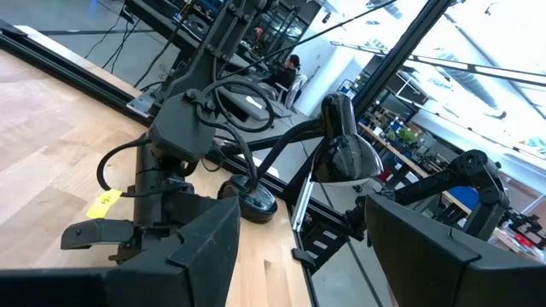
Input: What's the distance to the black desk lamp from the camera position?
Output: About 46.8 centimeters
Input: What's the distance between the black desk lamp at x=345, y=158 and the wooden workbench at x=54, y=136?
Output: About 45.7 centimeters
